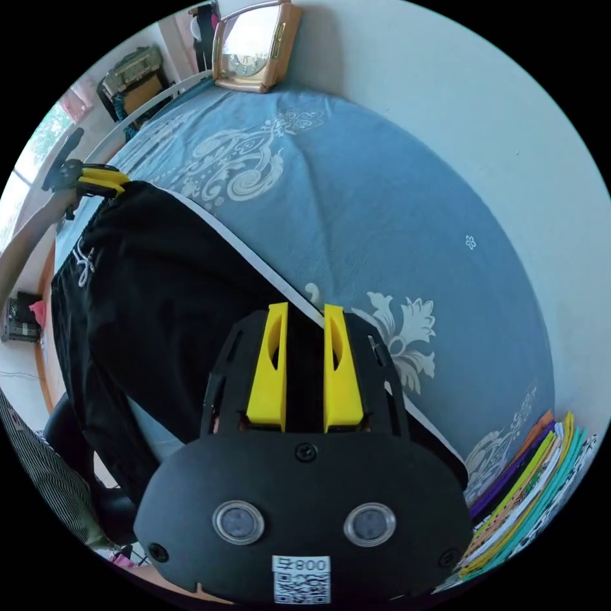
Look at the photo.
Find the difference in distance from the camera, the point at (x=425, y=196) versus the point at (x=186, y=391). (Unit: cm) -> 3.6 centimeters
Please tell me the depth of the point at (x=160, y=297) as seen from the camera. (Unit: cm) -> 16.6 centimeters
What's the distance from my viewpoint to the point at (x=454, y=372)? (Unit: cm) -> 15.9 centimeters
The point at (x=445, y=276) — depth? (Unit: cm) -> 17.3 centimeters
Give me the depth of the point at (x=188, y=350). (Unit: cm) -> 16.0 centimeters
